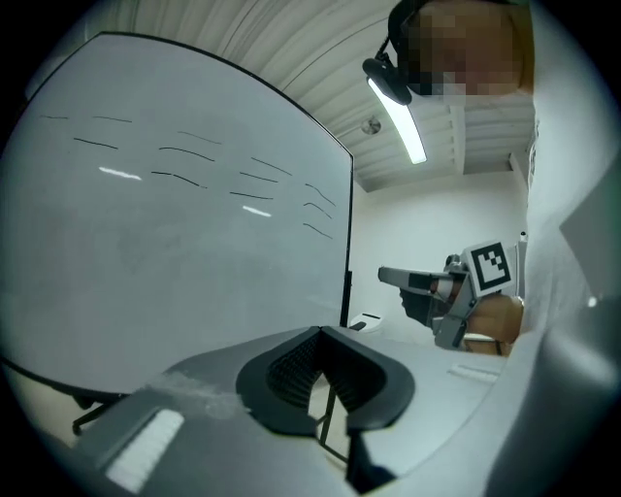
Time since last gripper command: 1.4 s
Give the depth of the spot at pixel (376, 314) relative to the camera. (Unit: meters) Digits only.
1.98
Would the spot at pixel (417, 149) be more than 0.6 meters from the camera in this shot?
Yep.
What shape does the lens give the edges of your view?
Rounded, with dark fisheye corners
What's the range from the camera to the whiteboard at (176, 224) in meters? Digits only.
0.16
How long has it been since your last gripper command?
1.4 s
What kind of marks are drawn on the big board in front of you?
Short dark strokes, roughly horizontal
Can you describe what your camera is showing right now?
A large whiteboard with rows of short dark marker strokes fills the left side, and dark gripper jaws are at the bottom. On the right is a person in a light top whose face is pixelated, with a gripper-like device carrying a square black-and-white marker near their hand. Behind them are a pale wall and a ribbed ceiling with a long bright light.
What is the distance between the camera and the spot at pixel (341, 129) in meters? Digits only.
1.30
